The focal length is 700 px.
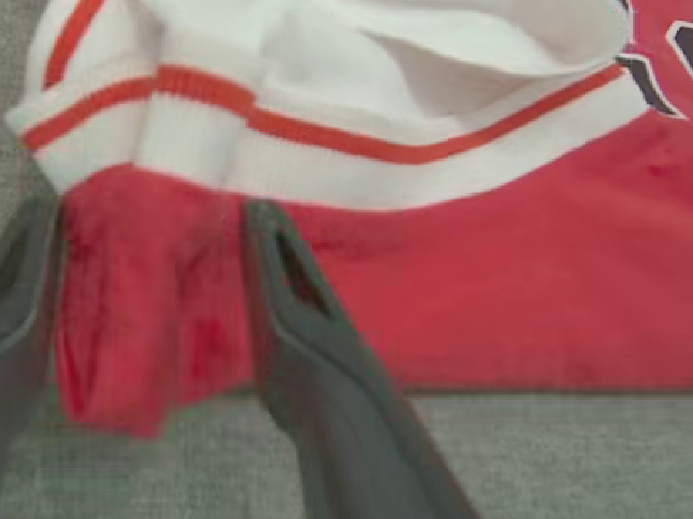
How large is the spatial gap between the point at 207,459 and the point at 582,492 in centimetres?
7.9

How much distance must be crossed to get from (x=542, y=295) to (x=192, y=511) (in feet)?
0.292

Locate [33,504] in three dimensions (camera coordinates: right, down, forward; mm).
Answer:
(-46, 38, 101)

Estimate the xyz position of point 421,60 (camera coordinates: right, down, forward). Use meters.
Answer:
(0.015, -0.040, 0.147)

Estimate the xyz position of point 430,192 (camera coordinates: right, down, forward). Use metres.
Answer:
(0.016, -0.013, 0.147)

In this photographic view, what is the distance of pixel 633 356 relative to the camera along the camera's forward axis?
0.177 metres

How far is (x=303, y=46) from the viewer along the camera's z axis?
132 millimetres

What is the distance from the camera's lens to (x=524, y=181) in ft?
0.551

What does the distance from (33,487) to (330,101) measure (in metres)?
0.083

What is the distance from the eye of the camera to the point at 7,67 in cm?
12.6

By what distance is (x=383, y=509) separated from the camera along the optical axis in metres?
0.071

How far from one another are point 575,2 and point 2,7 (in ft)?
0.408

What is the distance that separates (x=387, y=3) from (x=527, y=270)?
0.210 ft

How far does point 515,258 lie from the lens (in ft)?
0.541

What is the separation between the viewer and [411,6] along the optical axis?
15.4 centimetres

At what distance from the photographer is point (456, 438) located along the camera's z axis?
148 mm

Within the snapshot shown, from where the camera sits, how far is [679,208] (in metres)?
0.205
